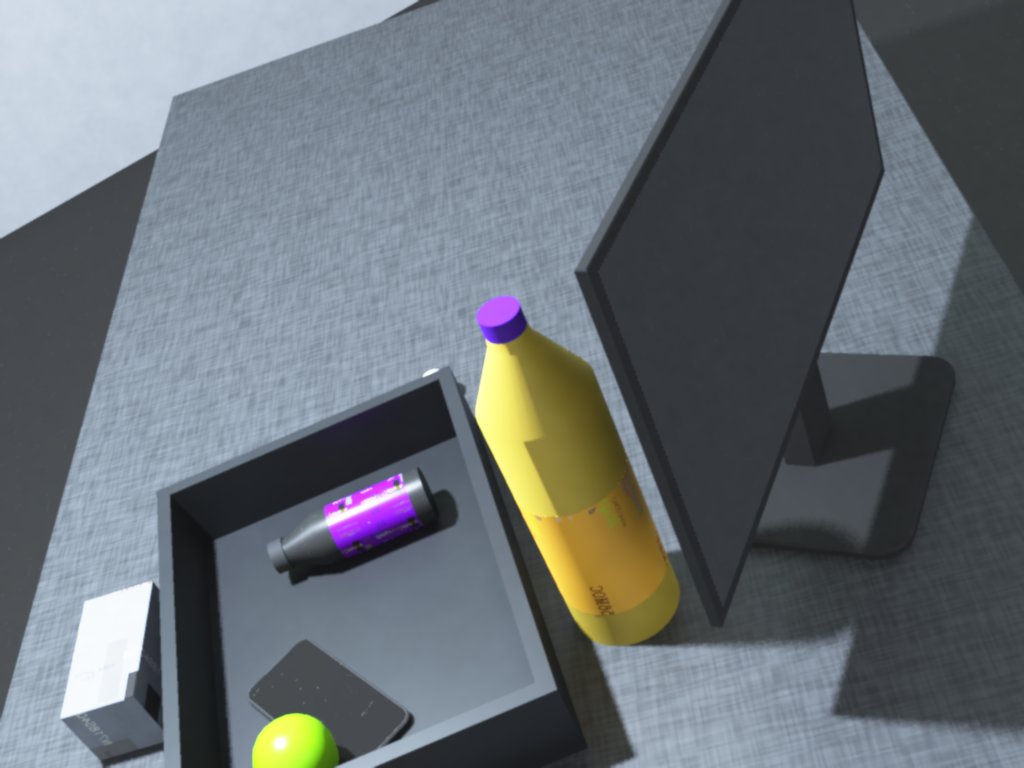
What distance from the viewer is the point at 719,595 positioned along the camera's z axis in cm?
89.7

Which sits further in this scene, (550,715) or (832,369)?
(832,369)

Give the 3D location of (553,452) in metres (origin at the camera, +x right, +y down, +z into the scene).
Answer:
(0.028, 0.046, 0.909)

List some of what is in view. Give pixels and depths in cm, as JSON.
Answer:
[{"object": "box", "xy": [117, 673], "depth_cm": 111.6}, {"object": "monitor", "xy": [757, 303], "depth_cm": 93.7}]

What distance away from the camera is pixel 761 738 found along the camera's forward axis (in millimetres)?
947

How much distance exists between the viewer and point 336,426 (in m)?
1.251

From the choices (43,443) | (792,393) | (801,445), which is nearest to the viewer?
(792,393)

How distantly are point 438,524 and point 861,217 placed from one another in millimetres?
458

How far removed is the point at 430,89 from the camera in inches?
72.82

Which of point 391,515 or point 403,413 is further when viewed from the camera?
point 403,413

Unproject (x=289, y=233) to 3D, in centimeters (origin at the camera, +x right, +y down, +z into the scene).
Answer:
(-28.0, -18.9, 168.9)

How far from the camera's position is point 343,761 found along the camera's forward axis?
1040mm

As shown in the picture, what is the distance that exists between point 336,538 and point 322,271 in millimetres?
498

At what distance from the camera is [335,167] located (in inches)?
69.92

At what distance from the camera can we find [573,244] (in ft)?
4.806

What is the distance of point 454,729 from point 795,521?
32.1cm

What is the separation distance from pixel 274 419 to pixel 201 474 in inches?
6.54

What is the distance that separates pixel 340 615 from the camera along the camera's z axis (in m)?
1.167
